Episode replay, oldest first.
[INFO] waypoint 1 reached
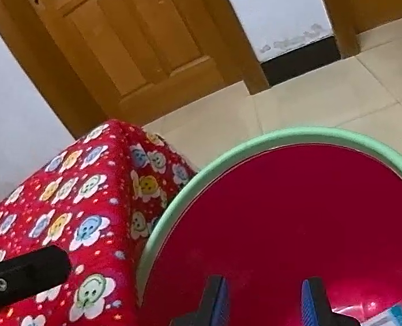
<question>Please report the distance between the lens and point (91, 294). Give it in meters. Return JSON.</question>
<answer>{"answer_m": 0.22}</answer>
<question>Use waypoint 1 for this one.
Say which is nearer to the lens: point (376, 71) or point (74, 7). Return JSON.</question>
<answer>{"answer": "point (376, 71)"}</answer>
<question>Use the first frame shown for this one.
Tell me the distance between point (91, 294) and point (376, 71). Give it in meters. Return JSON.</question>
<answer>{"answer_m": 1.39}</answer>
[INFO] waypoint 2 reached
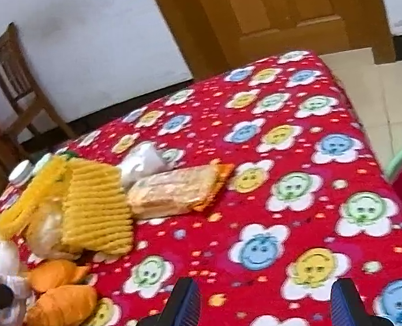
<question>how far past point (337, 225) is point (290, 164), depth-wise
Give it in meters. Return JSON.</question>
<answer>{"answer_m": 0.06}</answer>
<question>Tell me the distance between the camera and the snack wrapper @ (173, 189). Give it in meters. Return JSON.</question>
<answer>{"answer_m": 0.29}</answer>
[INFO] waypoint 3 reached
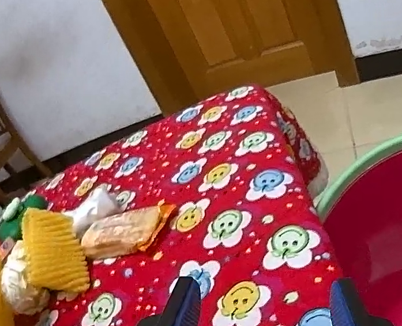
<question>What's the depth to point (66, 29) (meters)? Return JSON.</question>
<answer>{"answer_m": 1.66}</answer>
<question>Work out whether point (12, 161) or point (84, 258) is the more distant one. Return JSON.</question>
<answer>{"answer": "point (12, 161)"}</answer>
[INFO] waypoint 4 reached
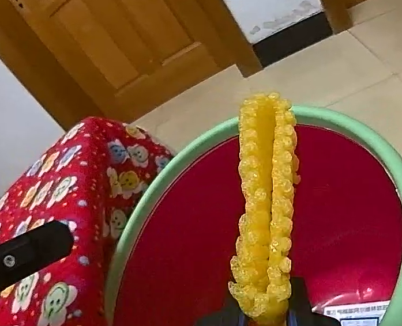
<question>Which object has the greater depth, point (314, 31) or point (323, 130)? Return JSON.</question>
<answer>{"answer": "point (314, 31)"}</answer>
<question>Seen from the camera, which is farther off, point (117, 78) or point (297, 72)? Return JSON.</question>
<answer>{"answer": "point (117, 78)"}</answer>
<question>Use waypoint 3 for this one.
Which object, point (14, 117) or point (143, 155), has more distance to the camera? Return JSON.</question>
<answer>{"answer": "point (14, 117)"}</answer>
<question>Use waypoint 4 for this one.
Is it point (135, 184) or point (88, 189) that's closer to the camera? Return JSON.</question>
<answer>{"answer": "point (88, 189)"}</answer>
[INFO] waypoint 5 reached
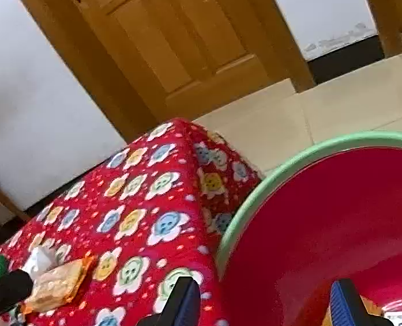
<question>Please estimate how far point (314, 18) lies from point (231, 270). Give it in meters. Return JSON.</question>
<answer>{"answer_m": 1.34}</answer>
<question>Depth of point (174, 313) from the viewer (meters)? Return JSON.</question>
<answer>{"answer_m": 0.09}</answer>
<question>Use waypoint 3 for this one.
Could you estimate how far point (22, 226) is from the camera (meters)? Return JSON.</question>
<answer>{"answer_m": 0.30}</answer>
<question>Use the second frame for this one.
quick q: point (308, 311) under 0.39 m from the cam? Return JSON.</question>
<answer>{"answer": true}</answer>
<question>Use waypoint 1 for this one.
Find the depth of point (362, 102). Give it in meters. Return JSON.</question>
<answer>{"answer_m": 1.18}</answer>
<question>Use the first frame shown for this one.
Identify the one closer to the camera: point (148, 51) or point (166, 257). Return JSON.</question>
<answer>{"answer": "point (166, 257)"}</answer>
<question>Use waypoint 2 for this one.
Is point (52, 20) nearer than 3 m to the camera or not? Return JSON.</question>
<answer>{"answer": true}</answer>
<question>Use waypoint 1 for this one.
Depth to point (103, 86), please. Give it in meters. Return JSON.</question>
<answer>{"answer_m": 1.82}</answer>
